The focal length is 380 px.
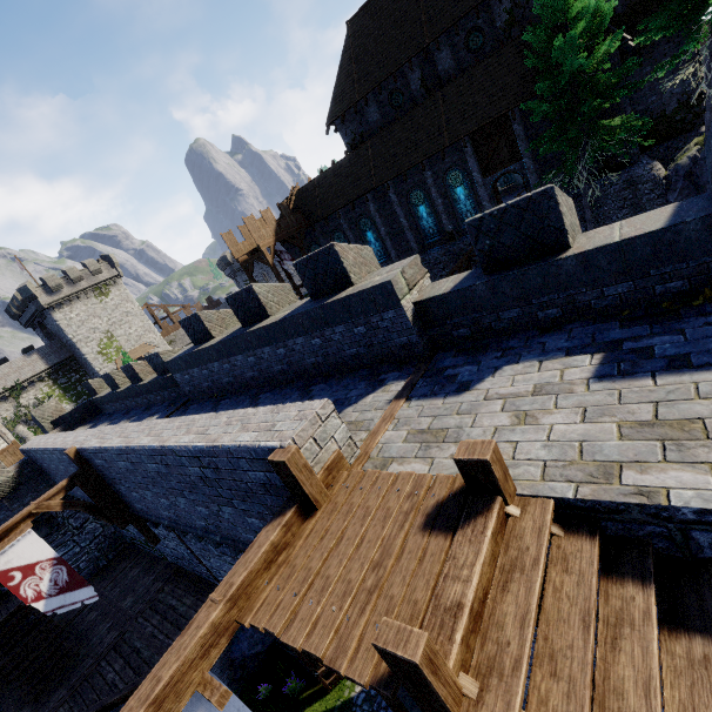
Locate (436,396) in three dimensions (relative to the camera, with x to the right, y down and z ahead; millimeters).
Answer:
(1257, 636, 5884)

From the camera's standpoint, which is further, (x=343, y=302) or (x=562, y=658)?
(x=343, y=302)

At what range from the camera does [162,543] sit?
14.6m

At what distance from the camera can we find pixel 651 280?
513cm

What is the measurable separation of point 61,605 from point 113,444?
16.9 feet

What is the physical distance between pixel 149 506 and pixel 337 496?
26.1 feet

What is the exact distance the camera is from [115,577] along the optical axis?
1717cm

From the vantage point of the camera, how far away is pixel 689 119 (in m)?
21.0

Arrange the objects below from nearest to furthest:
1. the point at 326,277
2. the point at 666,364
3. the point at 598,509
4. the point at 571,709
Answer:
1. the point at 571,709
2. the point at 598,509
3. the point at 666,364
4. the point at 326,277

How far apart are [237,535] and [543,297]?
277 inches

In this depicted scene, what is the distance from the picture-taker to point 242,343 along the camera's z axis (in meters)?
10.2

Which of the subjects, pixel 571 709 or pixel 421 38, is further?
pixel 421 38

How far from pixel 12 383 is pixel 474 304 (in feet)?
185

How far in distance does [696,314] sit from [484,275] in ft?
9.33

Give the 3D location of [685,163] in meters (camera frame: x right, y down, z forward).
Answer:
(15.76, -9.18, 18.21)

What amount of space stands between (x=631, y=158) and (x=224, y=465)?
25.8m

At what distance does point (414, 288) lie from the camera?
24.2 feet

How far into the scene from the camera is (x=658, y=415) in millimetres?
3630

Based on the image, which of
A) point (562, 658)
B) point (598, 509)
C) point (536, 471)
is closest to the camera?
point (562, 658)

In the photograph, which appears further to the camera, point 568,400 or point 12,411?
point 12,411

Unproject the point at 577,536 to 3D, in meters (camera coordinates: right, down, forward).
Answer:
(1.88, 1.53, 3.19)

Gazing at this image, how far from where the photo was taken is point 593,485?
131 inches

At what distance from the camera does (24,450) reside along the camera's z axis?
16.6 meters
